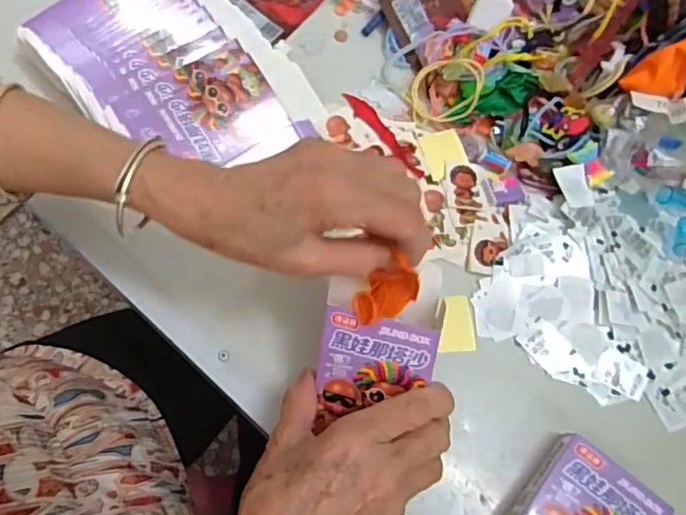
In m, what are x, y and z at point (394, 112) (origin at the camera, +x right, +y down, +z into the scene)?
(0.039, -0.117, 0.467)

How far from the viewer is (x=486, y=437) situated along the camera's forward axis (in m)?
0.383

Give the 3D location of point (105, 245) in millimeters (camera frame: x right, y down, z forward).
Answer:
(-179, -9, 400)

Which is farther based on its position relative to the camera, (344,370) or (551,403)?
(551,403)

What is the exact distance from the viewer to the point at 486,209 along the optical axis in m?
0.438

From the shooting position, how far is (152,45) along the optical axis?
0.418m

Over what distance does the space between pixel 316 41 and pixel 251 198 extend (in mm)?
269

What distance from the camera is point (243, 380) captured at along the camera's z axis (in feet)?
1.229

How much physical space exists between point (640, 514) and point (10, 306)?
1029 millimetres

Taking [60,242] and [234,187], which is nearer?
[234,187]

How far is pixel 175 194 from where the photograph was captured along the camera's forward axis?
275 millimetres

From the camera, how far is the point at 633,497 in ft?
1.164

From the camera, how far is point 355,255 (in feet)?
0.984

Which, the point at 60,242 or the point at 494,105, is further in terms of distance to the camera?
the point at 60,242

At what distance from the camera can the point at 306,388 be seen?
1.103ft

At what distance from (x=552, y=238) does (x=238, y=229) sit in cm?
25.2

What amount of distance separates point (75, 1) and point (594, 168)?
415 millimetres

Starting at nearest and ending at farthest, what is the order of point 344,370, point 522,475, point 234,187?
point 234,187 → point 344,370 → point 522,475

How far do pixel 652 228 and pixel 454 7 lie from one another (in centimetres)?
22.6

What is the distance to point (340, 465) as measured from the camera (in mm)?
276

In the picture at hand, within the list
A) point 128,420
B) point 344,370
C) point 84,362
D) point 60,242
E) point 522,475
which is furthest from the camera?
point 60,242

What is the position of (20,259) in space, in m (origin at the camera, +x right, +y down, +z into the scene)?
(-0.644, 0.003, 1.031)

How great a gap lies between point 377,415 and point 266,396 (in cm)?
10.2
